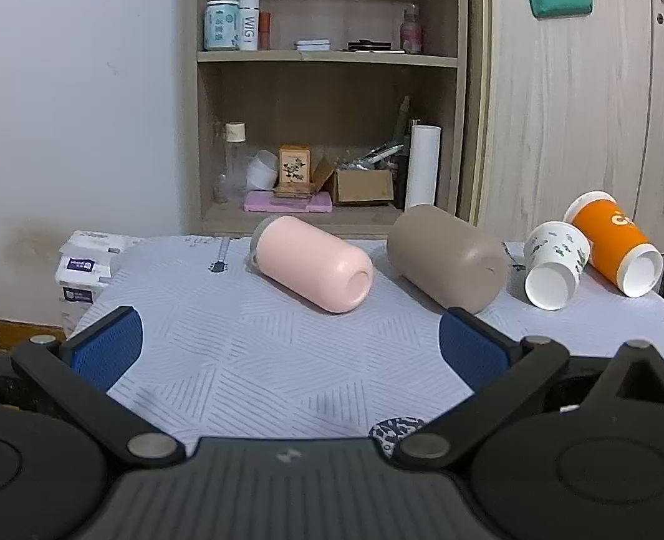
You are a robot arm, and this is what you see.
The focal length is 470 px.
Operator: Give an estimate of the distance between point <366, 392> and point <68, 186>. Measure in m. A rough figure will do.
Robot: Somewhere around 1.12 m.
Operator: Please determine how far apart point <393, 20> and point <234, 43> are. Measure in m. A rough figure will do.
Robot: Roughly 0.41 m.
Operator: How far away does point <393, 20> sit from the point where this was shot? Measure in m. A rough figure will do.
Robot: Depth: 0.92 m.
